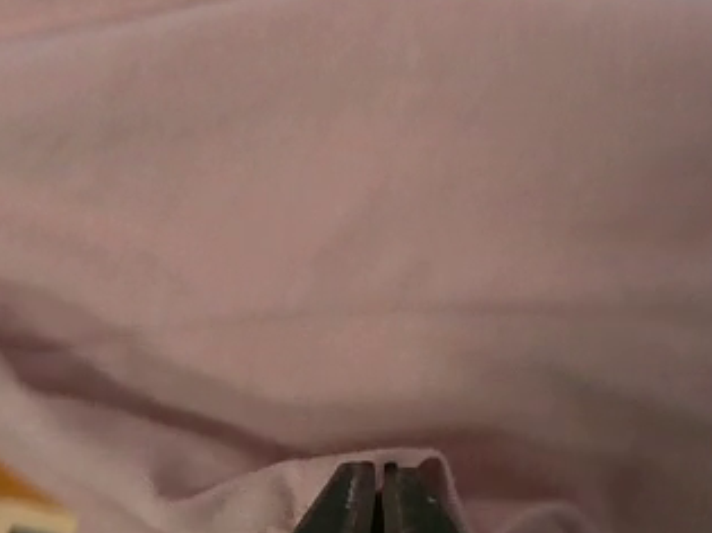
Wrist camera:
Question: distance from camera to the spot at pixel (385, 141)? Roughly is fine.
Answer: Somewhere near 18 cm.

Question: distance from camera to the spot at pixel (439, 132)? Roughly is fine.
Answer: Somewhere near 17 cm.

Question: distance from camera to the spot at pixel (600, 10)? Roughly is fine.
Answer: Somewhere near 17 cm.

